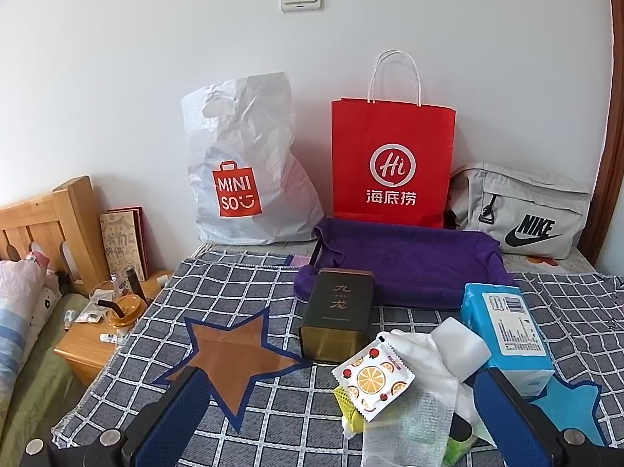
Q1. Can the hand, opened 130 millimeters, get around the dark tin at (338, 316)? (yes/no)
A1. yes

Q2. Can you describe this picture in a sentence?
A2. Two robot gripper fingers reach over a table with a checked cloth, which holds a dark tin, packets, a purple-lined tray and several bags, with part of a bed at the left.

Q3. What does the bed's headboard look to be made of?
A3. Wood

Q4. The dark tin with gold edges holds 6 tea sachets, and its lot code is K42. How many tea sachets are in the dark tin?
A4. The dark tin holds 6 tea sachets.

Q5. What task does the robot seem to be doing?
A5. Picking up or sorting tabletop items

